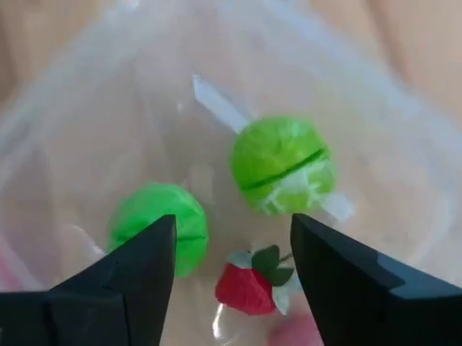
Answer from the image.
**Question:** Determine the lateral and vertical displacement of the end effector required to align it with the red berry at pixel (243,289) in the end effector's frame. Answer in cm. Format: JSON Count right and up as positive.
**Answer:** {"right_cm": 0.7, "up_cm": -5.1}

**Question:** In the direction the gripper is pointing, how far off is the red berry at pixel (243,289), in cm? Format: JSON
**Answer:** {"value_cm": 2.7}

